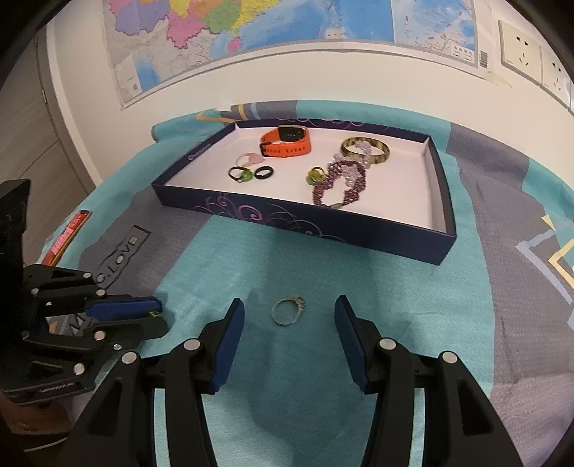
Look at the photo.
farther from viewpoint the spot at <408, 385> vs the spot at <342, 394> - The spot at <342, 394>
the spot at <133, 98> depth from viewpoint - 0.428 m
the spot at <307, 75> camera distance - 0.282 m
